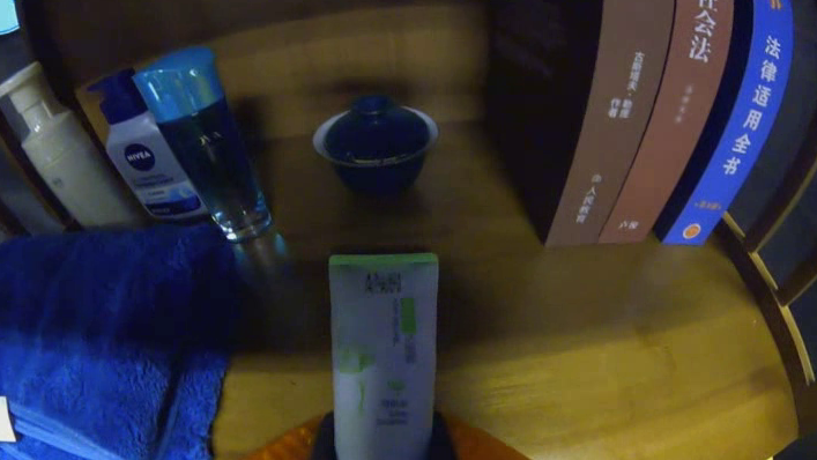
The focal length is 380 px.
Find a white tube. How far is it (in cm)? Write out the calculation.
Location: (381, 379)
Edges: (334, 390), (435, 390)
Apparent span = 435 - 334 = 101 px
Actual span: about 3.2 cm
Distance from the camera = focal length * actual span / apparent span = 380 * 3.2 / 101 = 12.0 cm
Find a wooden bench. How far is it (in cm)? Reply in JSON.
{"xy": [621, 356], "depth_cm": 15.9}
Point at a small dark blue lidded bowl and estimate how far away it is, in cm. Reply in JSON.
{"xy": [374, 142], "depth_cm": 20.7}
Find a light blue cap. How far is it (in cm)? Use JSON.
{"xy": [180, 83], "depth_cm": 13.7}
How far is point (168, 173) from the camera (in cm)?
21.2
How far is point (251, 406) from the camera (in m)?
0.162
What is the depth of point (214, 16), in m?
0.205
